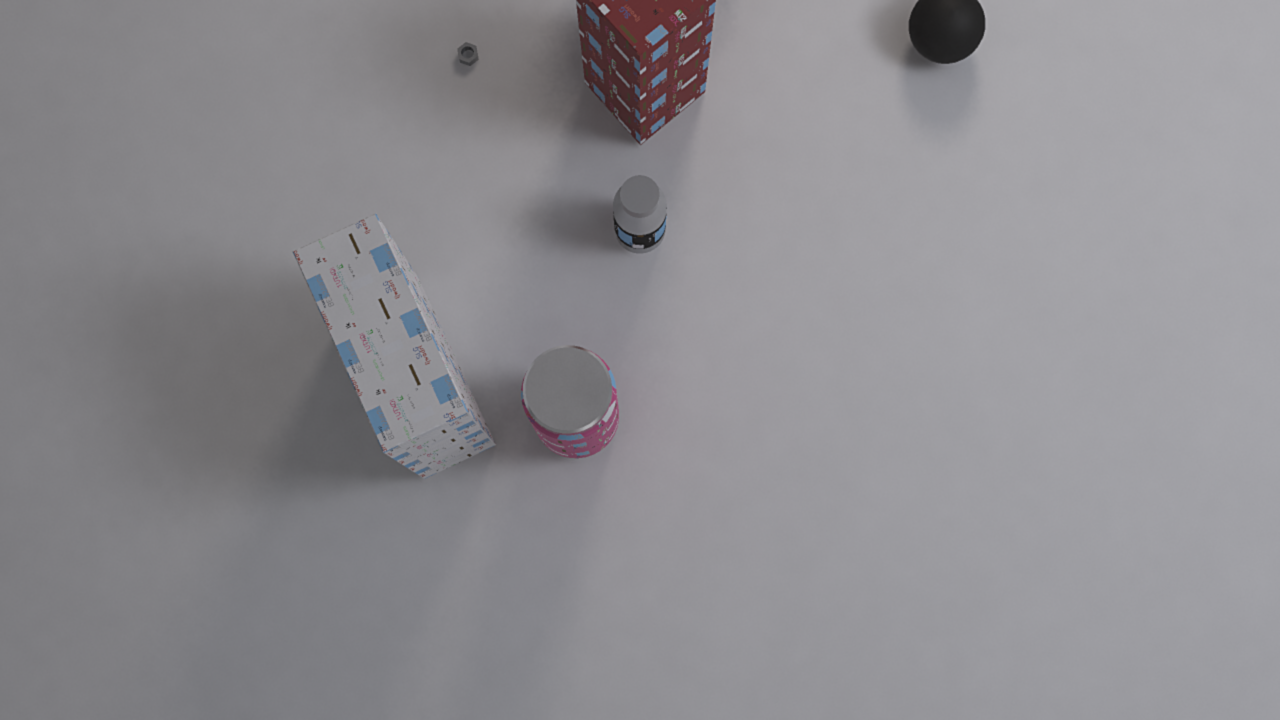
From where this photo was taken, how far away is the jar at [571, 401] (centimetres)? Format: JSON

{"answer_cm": 105.4}

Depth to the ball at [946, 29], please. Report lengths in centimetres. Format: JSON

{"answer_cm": 119.6}

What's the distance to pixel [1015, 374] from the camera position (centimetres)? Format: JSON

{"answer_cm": 120.6}

